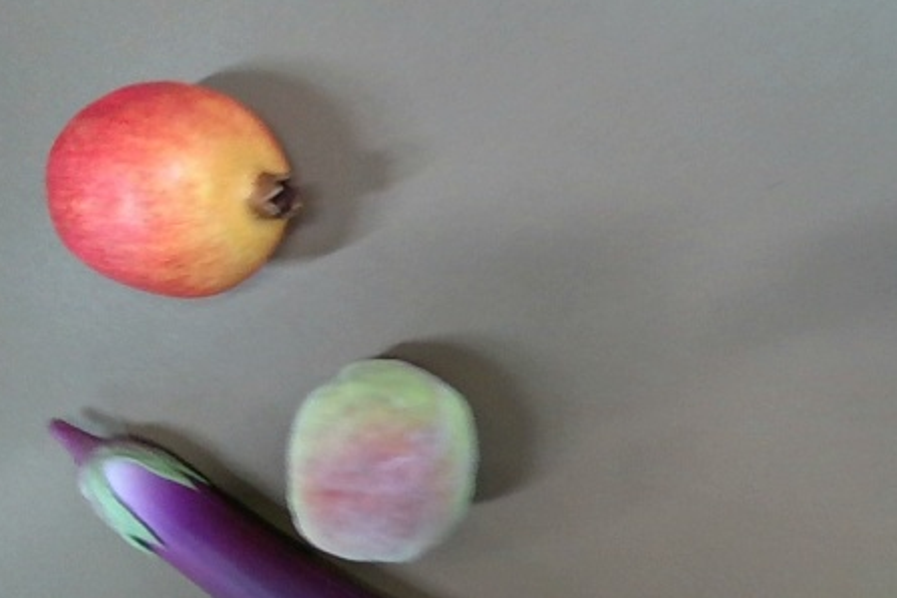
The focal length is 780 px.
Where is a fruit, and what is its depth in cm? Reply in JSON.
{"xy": [382, 462], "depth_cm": 27.6}
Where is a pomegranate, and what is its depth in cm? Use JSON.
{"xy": [167, 191], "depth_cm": 24.6}
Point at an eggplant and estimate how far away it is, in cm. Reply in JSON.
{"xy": [304, 584], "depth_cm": 33.2}
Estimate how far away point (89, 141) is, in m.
0.245
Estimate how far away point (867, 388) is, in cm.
30.1
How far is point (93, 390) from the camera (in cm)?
35.0
